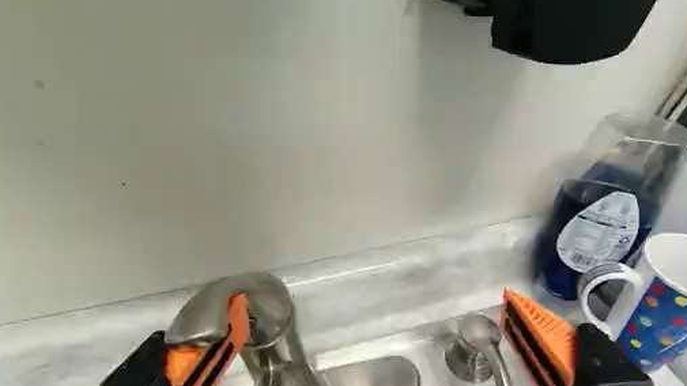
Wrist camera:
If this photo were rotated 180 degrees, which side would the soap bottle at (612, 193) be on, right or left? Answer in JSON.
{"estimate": "left"}
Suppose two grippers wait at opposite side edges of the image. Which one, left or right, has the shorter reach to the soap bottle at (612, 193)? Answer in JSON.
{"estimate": "right"}
